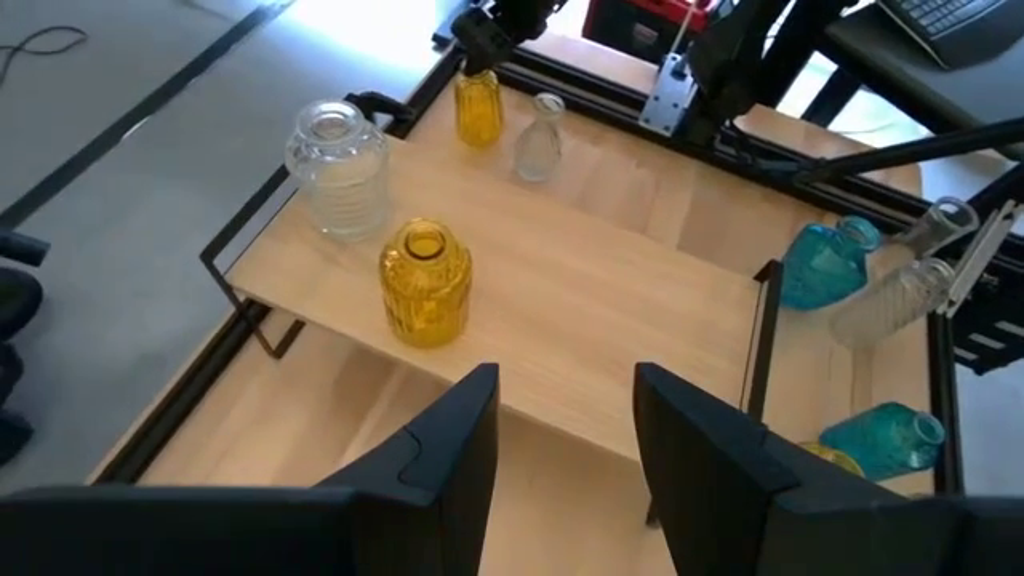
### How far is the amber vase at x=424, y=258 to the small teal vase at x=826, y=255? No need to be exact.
46 cm

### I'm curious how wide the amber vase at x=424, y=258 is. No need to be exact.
6 cm

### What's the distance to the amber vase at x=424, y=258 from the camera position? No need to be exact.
32 cm

